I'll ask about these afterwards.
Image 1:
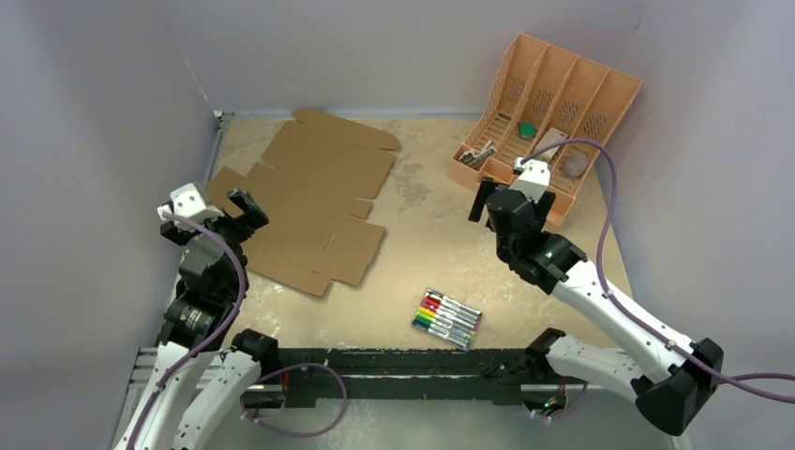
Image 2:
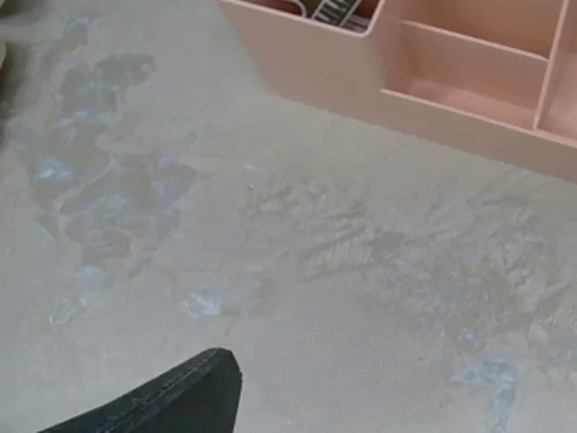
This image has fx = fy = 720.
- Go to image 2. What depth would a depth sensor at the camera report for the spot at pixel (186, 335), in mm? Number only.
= 405
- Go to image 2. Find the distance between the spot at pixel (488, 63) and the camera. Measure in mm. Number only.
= 362
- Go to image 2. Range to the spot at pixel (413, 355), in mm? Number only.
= 364
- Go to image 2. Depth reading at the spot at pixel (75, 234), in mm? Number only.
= 448
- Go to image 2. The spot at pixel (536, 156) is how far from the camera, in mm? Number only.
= 362
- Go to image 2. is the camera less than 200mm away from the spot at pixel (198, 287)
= No.
